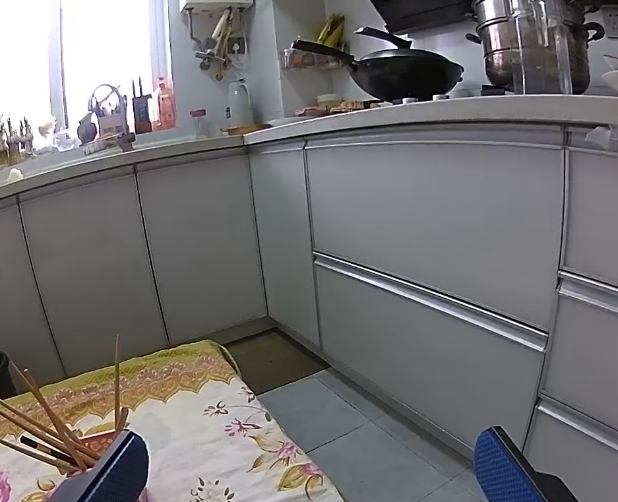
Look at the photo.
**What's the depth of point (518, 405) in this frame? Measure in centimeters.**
63.0 centimeters

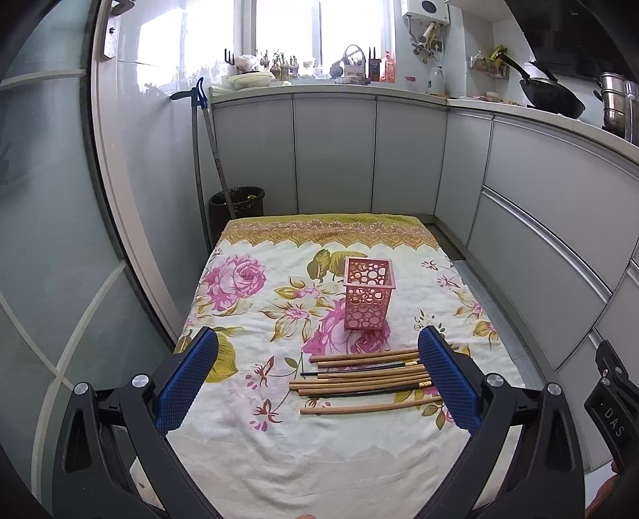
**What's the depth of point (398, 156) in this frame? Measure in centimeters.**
116.5 centimeters

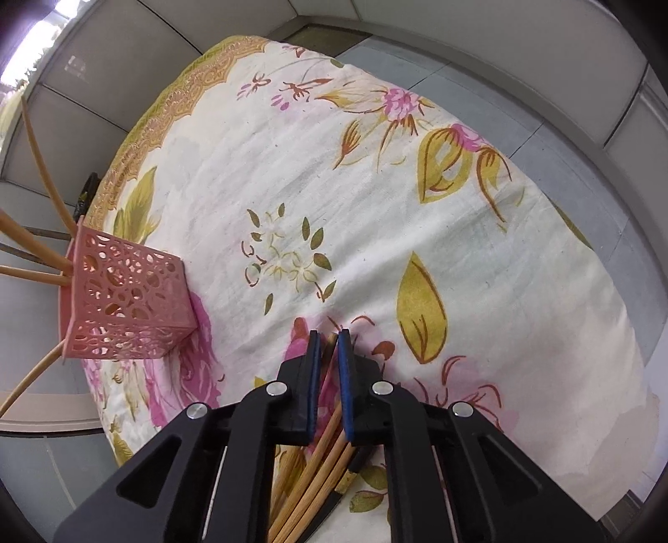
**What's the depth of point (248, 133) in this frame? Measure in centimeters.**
19.2 centimeters

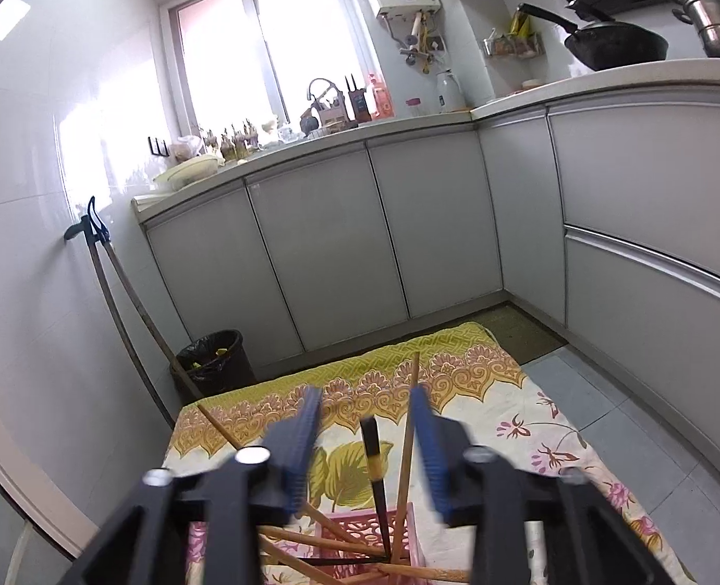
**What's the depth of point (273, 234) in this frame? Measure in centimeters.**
100.0 centimeters

